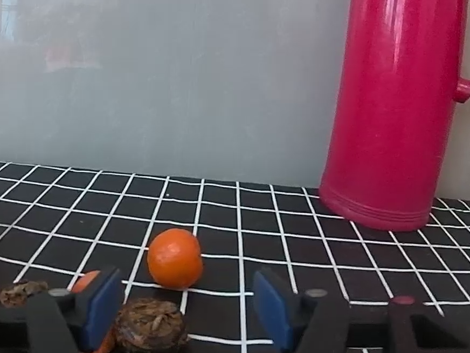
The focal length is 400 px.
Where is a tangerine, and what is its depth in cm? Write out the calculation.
Pixel: (174, 257)
Opposite edges: (170, 228), (178, 289)
Span in the image = sqrt((178 - 170)^2 + (289 - 228)^2) = 62 px
Physical span: about 4.2 cm
Depth = focal length * physical span / span in the image = 400 * 4.2 / 62 = 27.1 cm
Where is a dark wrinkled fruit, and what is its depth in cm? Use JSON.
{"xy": [151, 330], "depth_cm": 20.4}
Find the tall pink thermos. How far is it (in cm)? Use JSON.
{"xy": [403, 57], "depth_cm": 33.4}
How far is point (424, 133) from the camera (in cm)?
35.0
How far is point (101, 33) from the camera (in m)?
0.454
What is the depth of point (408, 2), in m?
0.315
